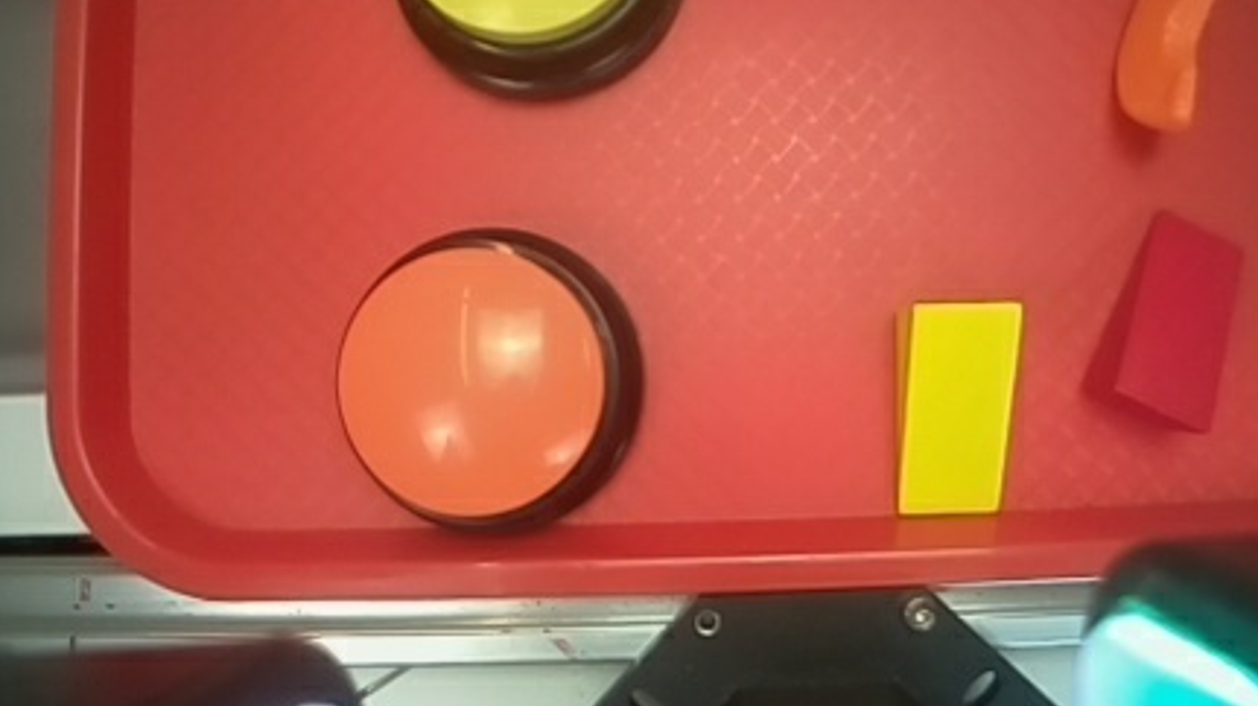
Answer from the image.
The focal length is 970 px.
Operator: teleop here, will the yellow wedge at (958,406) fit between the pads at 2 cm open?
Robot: No
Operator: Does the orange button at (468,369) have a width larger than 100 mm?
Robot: No
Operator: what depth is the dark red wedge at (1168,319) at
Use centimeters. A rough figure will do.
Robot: 28 cm from the camera.
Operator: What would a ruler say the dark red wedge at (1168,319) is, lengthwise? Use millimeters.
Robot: Looks like 59 mm.
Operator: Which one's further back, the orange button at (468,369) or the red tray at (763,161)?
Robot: The red tray is further away.
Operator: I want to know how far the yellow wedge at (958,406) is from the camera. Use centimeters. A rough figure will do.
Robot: 28 cm from the camera.
